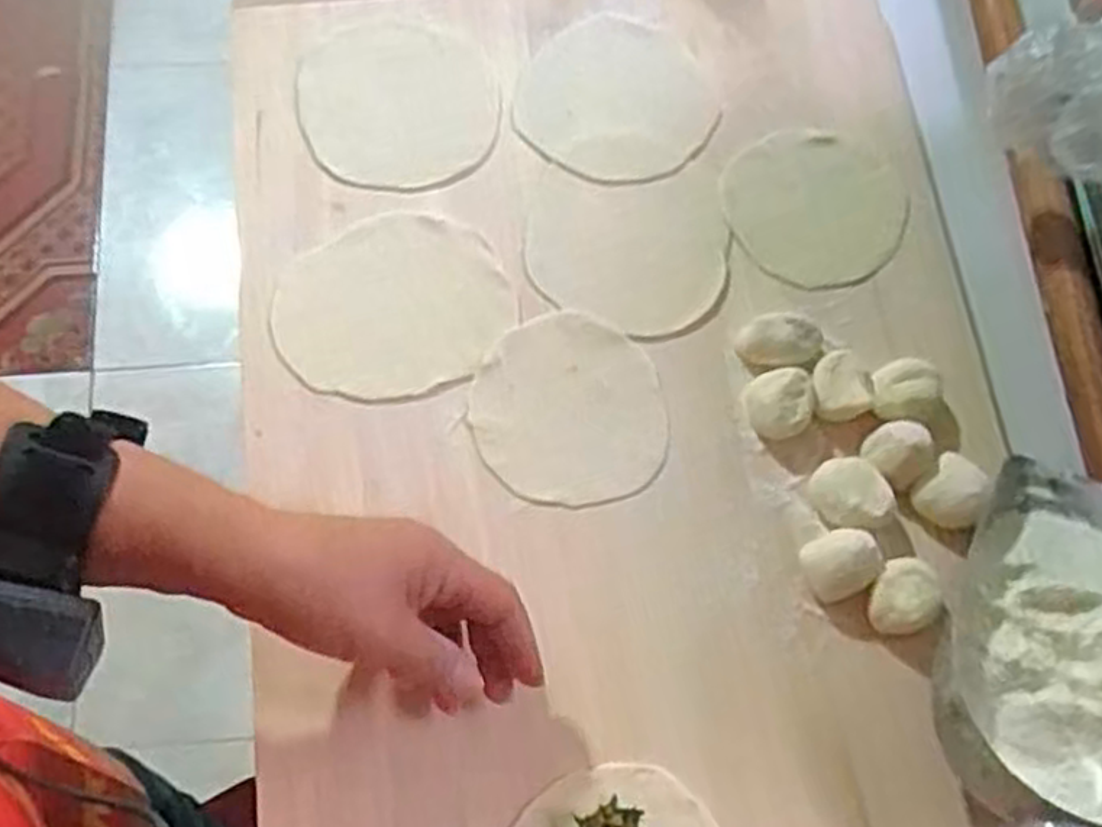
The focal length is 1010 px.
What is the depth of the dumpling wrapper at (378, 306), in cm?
50.5
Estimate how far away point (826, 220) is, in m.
0.53
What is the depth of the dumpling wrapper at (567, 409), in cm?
49.3
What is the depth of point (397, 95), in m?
0.54
